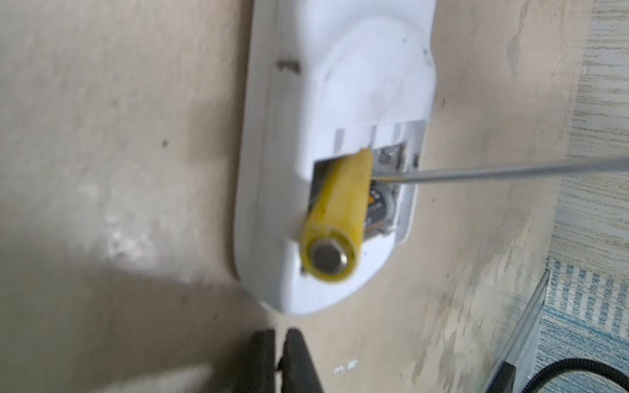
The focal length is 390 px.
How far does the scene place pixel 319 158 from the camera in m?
0.074

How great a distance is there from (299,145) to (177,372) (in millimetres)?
51

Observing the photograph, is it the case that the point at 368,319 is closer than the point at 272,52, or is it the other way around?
the point at 272,52

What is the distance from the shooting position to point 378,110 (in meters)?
0.084

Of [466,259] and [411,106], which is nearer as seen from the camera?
[411,106]

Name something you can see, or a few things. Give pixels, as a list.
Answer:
- screwdriver [526,169]
- yellow battery [336,211]

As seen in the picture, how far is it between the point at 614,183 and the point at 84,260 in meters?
0.609

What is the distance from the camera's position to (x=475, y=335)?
0.298 meters

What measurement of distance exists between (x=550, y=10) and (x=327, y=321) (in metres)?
0.284

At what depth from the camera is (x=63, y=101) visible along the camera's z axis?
5.1 centimetres

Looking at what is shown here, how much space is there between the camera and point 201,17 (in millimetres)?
64

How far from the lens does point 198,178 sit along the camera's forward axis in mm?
74

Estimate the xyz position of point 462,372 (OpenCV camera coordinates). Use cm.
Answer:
(9.6, 10.6, 29.2)

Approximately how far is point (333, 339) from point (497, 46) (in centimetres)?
16.3

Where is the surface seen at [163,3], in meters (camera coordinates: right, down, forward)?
(-0.025, -0.030, 0.058)

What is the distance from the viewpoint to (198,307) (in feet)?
0.274

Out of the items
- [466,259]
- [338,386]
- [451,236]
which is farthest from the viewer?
[466,259]

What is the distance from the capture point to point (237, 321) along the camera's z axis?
0.095 meters
